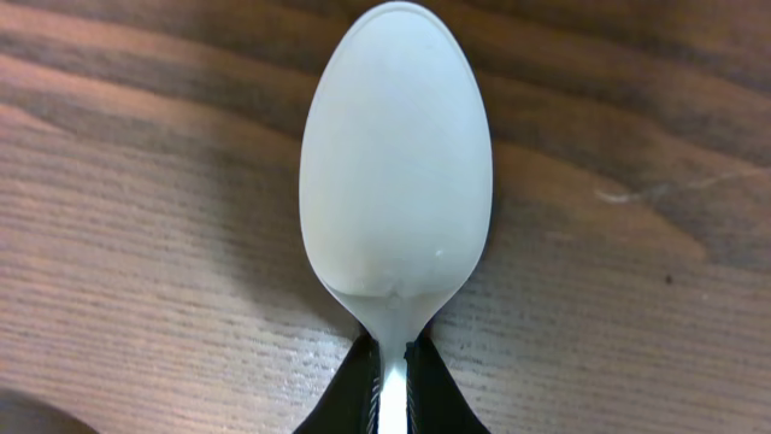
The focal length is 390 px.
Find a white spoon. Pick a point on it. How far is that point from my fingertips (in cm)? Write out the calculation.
Where the fingertips would meet: pixel (385, 356), depth ≈ 9.5 cm
White spoon: pixel (398, 158), depth ≈ 7.6 cm
Forward = object depth − fingertip depth = 7.6 − 9.5 = -1.9 cm
Right of the fingertips ≈ 0.3 cm
Down from the fingertips ≈ -4.5 cm
Straight-line distance = √(forward² + right² + down²) = √((-1.9)² + 0.3² + (-4.5)²) = 4.9 cm
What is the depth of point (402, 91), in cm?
7.2
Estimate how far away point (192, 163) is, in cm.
8.1
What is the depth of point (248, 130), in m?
0.078
